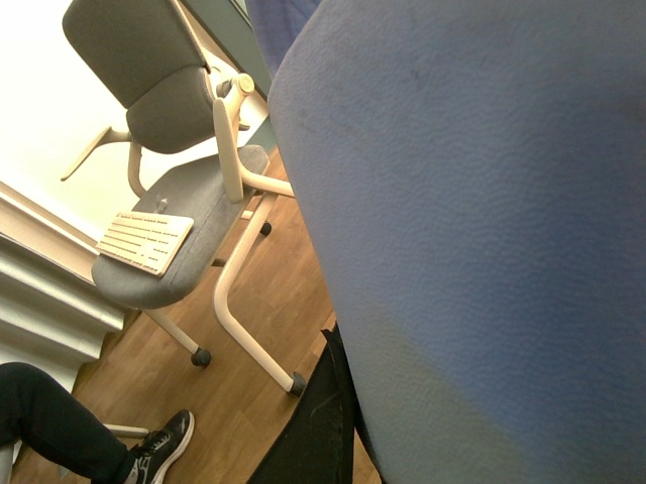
Estimate the distance between the camera and pixel (393, 431).
A. 7 cm
B. 2 cm
C. 5 cm
D. 3 cm
A
please estimate depth for pixel (200, 469)
A. 28 cm
B. 54 cm
C. 14 cm
D. 106 cm
D
Find the depth of pixel (549, 34).
A. 5 cm
B. 7 cm
B
Estimate depth: pixel (319, 412).
A. 7 cm
B. 13 cm
A
Guess how far pixel (369, 351) is from the lens.
A. 11 cm
B. 5 cm
C. 7 cm
D. 3 cm
C
distance camera pixel (477, 23)
A. 11 cm
B. 3 cm
C. 5 cm
D. 7 cm
D
I'd like the distance from the camera to pixel (391, 454).
A. 5 cm
B. 7 cm
C. 11 cm
B
